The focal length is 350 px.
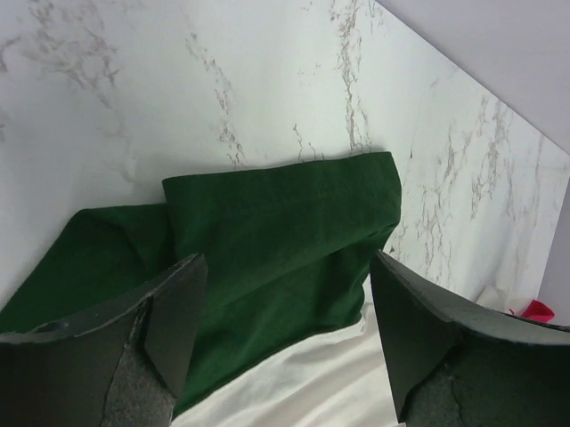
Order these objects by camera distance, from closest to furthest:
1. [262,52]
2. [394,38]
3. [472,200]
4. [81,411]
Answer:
[81,411] < [262,52] < [394,38] < [472,200]

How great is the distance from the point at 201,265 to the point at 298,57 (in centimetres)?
13.8

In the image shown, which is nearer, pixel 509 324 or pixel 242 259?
pixel 509 324

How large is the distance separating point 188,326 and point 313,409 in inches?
7.83

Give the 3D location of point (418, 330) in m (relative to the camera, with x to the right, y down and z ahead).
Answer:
(0.033, 0.030, 0.090)

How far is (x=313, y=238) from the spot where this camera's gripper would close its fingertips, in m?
0.060

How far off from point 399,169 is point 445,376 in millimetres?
236

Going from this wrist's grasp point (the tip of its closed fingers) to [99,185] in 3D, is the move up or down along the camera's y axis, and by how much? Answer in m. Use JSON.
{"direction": "up", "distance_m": 0.032}

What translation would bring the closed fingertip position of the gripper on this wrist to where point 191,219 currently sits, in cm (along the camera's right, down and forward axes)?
(-4.5, -1.7, 1.6)

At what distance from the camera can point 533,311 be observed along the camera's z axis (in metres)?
0.610

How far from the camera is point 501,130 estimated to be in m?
0.405

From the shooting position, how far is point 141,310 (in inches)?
3.34

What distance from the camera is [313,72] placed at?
0.216 m

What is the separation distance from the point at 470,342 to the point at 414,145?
10.24 inches

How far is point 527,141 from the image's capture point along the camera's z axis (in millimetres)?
464

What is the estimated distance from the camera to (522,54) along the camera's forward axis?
0.915ft

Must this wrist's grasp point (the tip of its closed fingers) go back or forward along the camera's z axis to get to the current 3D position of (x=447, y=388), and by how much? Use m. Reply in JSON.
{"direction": "back", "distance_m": 0.076}

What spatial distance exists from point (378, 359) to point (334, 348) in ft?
0.235

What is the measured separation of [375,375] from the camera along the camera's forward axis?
1.076ft

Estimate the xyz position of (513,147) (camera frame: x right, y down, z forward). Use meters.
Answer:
(0.282, -0.086, 0.436)

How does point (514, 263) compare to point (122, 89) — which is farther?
point (514, 263)

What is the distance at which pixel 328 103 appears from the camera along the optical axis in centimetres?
22.8

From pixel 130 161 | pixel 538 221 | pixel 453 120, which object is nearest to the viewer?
pixel 130 161

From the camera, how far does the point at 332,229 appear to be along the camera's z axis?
0.215 m

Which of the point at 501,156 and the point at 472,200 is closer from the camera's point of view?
the point at 472,200

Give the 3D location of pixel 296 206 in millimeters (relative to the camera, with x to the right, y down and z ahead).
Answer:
(4, -5, 207)

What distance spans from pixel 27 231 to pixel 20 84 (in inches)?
2.25
